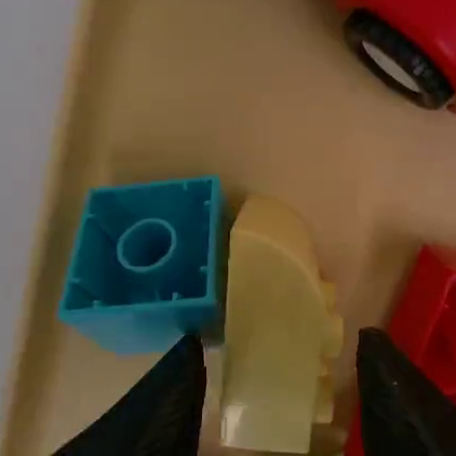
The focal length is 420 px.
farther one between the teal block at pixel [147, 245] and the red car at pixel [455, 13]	The teal block.
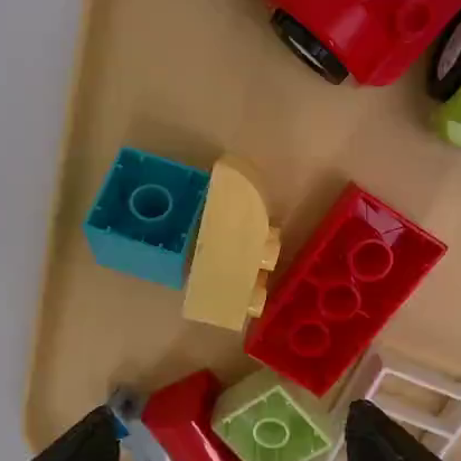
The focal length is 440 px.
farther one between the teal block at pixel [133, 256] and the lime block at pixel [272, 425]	The lime block.
